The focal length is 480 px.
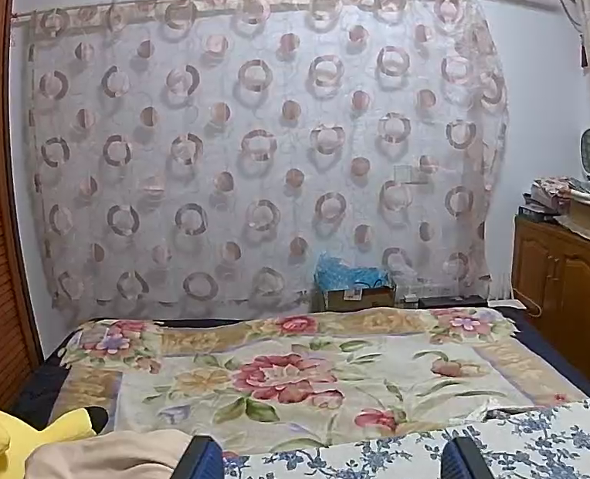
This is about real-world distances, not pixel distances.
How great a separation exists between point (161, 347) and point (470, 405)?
0.889 metres

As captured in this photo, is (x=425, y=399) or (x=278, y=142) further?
(x=278, y=142)

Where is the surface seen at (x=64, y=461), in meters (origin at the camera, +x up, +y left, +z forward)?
(-0.204, 0.231, 0.387)

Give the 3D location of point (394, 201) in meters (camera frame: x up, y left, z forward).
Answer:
(0.183, -0.458, 2.188)

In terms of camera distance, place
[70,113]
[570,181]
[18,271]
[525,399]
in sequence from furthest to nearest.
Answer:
[70,113]
[570,181]
[18,271]
[525,399]

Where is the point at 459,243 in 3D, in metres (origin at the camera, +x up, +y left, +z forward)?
(-0.003, -0.792, 2.207)

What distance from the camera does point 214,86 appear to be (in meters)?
2.041

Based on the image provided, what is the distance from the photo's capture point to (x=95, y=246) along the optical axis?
2.107 metres

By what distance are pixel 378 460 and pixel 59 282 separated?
6.862 feet

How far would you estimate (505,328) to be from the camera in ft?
4.684

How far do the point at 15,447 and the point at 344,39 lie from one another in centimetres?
201.1

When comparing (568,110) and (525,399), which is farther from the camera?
(568,110)

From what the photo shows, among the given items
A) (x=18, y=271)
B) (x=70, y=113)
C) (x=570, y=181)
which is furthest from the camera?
(x=70, y=113)

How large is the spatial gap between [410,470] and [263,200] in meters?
1.802

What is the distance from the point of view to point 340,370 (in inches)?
47.70

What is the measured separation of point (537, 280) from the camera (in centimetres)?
207.9

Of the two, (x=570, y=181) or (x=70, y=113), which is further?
(x=70, y=113)

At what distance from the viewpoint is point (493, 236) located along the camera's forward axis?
2.259 metres

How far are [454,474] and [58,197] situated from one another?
2.283m

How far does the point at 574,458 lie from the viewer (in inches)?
15.49

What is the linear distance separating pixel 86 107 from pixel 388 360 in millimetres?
1718

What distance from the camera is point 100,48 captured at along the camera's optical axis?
1949 millimetres

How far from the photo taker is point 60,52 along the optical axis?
6.325 feet
